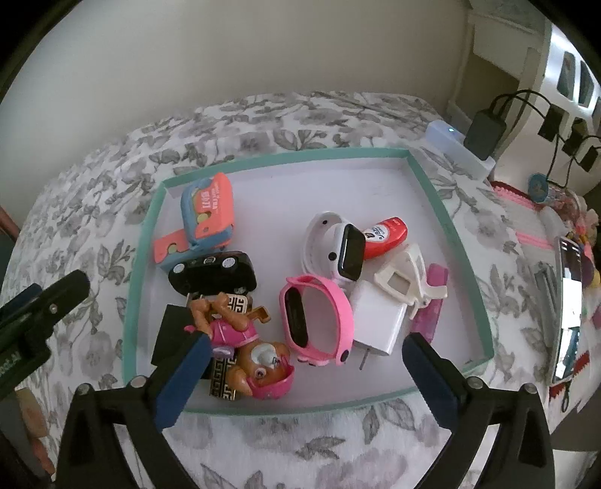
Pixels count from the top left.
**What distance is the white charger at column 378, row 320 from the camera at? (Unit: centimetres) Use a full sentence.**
Along the camera's viewing axis, the white charger at column 378, row 320 is 14.8 cm out.

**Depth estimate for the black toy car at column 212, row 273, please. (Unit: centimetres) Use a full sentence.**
The depth of the black toy car at column 212, row 273 is 16.7 cm.

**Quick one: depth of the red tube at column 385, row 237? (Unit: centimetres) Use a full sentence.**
Relative to the camera, the red tube at column 385, row 237 sits at a depth of 18.5 cm.

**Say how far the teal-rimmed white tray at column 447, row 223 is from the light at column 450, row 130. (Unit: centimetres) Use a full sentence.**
The segment joining the teal-rimmed white tray at column 447, row 223 and the light at column 450, row 130 has a length of 20.2 cm.

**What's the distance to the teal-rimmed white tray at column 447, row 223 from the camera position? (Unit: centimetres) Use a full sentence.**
The distance between the lens and the teal-rimmed white tray at column 447, row 223 is 18.8 cm.

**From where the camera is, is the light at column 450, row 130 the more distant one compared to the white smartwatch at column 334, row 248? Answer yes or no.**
Yes.

